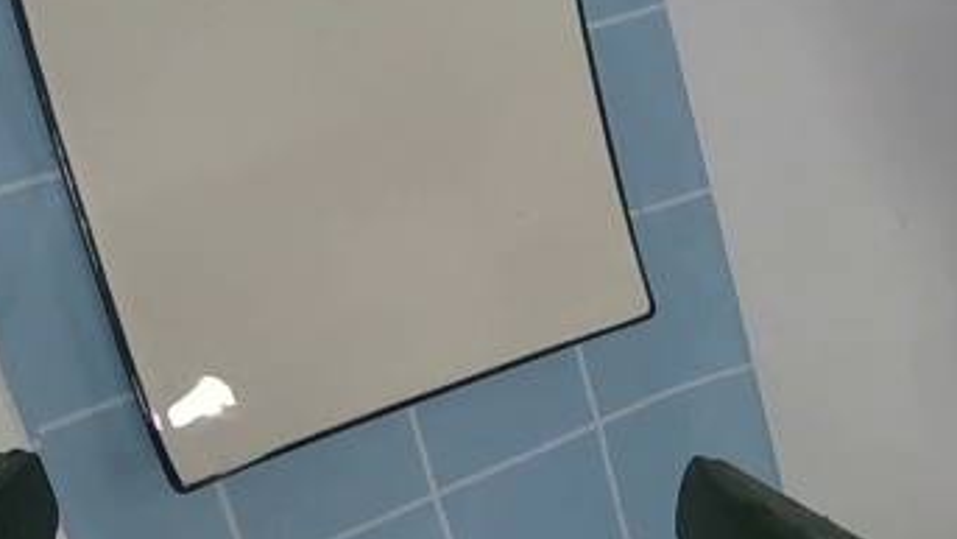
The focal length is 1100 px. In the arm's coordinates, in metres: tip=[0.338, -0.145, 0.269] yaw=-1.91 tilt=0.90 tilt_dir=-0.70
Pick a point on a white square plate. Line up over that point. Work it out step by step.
White square plate: at (305, 34)
Spot straight below the gripper: (86, 350)
Error right in the picture ≈ 0.077 m
Error up in the picture ≈ 0.114 m
Picture right, in the arm's axes = (cos(yaw), sin(yaw)) = (cos(-1.91), sin(-1.91)) = (-0.333, -0.943)
Picture up, in the arm's axes = (-sin(yaw), cos(yaw)) = (0.943, -0.333)
Move = error right × picture right + error up × picture up = 0.077 × (-0.333, -0.943) + 0.114 × (0.943, -0.333) = (0.082, -0.111) m
Goal = tip + move = (0.338, -0.145) + (0.082, -0.111) = (0.420, -0.256) m
Distance to move = √(0.082² + (-0.111)²) = 0.138 m
Lined up already (within 0.02 m)? 0.138 ≥ 0.02, so no
